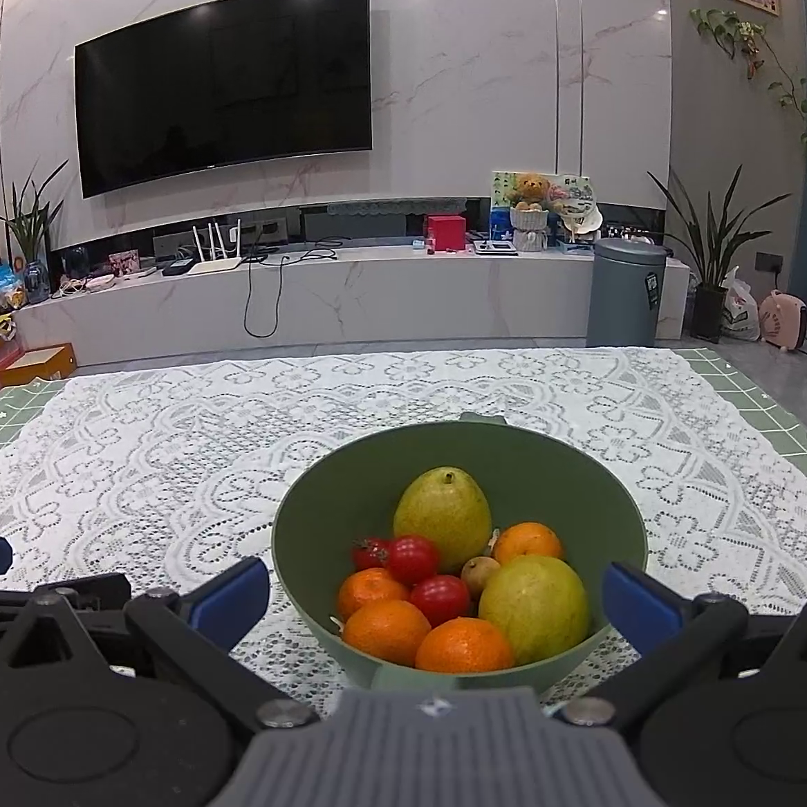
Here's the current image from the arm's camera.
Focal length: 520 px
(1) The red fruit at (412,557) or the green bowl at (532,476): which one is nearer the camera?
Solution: red fruit
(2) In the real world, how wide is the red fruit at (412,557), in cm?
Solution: 2.8
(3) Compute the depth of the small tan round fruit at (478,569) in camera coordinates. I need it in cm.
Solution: 29.4
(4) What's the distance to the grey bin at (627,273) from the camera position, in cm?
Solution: 152.8
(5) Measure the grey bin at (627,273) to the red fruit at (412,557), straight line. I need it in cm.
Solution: 151.8
